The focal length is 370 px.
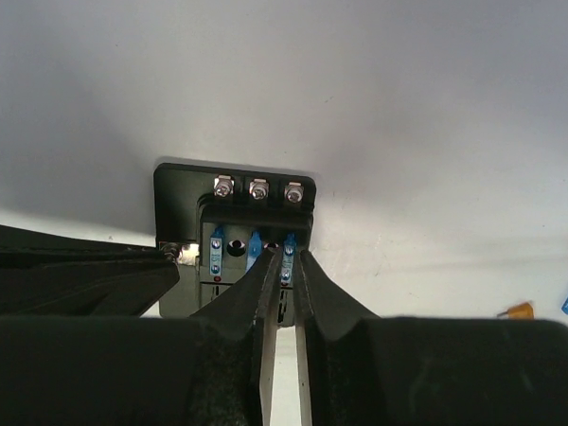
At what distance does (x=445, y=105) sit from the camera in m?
0.151

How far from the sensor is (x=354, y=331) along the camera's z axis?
0.040m

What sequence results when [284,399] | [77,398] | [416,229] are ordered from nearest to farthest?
[77,398]
[416,229]
[284,399]

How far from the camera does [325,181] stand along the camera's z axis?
167 mm

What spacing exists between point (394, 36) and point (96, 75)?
11.6 centimetres

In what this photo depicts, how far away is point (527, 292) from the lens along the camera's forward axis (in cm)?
19.9

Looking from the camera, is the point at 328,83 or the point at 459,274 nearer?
the point at 328,83

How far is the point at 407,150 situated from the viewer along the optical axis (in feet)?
0.527

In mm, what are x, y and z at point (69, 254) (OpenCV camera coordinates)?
(-74, 14, 129)

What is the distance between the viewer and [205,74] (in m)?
0.145

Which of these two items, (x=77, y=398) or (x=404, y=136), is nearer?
(x=77, y=398)

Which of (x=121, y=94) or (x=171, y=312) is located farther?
(x=171, y=312)

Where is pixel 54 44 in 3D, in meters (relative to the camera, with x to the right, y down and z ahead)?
(-0.086, -0.063, 0.139)

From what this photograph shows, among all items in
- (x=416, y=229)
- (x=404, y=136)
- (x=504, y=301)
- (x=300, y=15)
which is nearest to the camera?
(x=300, y=15)

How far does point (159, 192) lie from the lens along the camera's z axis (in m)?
0.165

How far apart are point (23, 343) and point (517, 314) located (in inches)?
9.20

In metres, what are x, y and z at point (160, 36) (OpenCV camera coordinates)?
(-0.046, -0.066, 0.138)

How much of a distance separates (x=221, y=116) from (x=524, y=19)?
123mm

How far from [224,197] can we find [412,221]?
89mm

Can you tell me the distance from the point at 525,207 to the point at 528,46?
0.074 metres

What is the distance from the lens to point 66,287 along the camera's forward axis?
113 mm

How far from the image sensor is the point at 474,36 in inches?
5.48
